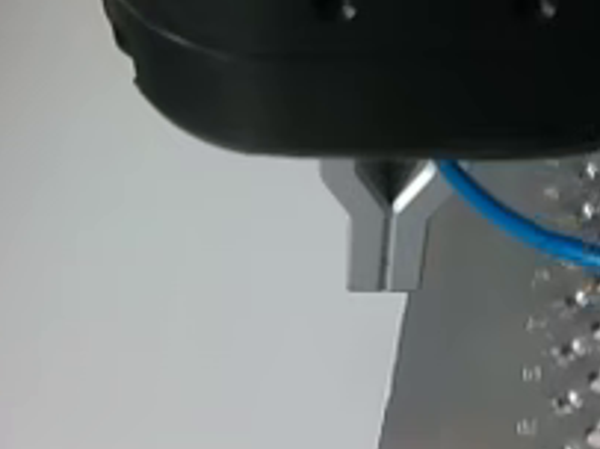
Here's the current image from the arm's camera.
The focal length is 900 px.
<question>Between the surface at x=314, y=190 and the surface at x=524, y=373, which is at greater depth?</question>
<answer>The surface at x=314, y=190</answer>
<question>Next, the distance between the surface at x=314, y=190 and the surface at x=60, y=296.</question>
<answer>119 mm</answer>
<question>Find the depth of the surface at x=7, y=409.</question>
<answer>365 mm</answer>
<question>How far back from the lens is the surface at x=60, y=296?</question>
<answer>392 mm</answer>
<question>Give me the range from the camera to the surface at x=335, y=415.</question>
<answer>327 mm</answer>
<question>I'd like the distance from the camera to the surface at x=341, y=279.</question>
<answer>361 mm</answer>
